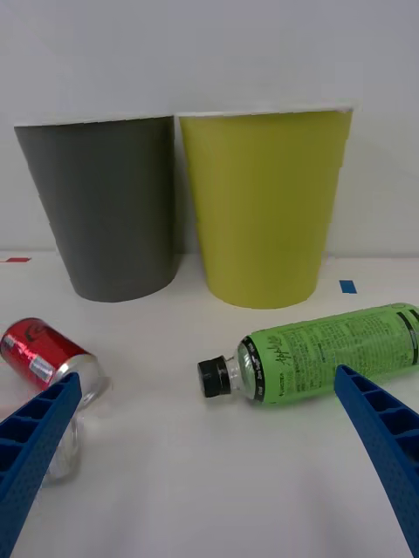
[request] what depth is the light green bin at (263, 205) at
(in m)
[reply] 0.364
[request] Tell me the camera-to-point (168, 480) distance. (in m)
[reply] 0.242
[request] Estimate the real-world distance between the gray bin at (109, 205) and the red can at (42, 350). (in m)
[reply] 0.187
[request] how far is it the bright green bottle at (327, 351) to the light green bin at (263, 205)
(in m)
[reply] 0.168
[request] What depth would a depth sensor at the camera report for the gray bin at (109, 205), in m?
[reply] 0.407
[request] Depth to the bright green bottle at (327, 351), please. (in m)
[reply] 0.274
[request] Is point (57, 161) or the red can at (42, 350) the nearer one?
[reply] red can at (42, 350)
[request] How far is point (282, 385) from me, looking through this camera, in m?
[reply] 0.266
